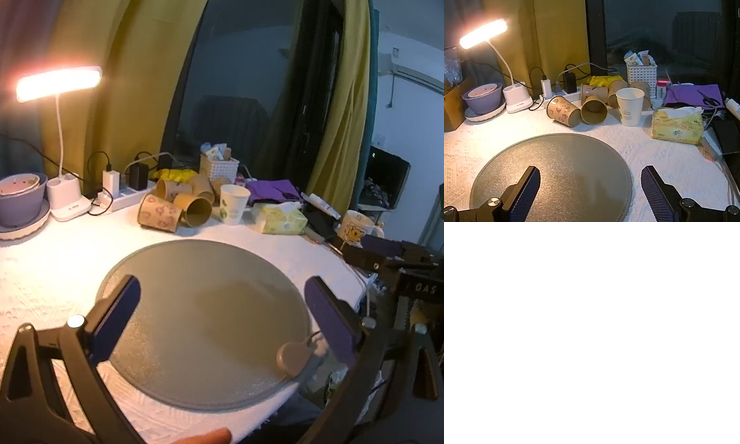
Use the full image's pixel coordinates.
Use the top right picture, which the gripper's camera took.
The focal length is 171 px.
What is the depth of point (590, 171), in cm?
31.4
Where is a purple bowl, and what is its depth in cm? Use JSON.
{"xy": [483, 99], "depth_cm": 49.9}
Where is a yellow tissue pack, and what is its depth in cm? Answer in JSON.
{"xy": [677, 125], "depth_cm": 33.8}
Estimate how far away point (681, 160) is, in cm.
31.0
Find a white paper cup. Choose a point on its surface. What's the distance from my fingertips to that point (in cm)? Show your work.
Where the fingertips would meet: pixel (591, 169), depth ≈ 12.9 cm
White paper cup: pixel (630, 106), depth ≈ 40.3 cm
Forward = object depth - fingertip depth = 40.3 - 12.9 = 27.4 cm
Right of the fingertips ≈ 9.5 cm
Down from the fingertips ≈ -7.5 cm
Total distance = √(forward² + right² + down²) = √(27.4² + 9.5² + (-7.5)²) = 30.0 cm
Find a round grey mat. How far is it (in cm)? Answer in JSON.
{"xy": [551, 185], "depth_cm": 29.0}
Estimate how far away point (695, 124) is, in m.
0.323
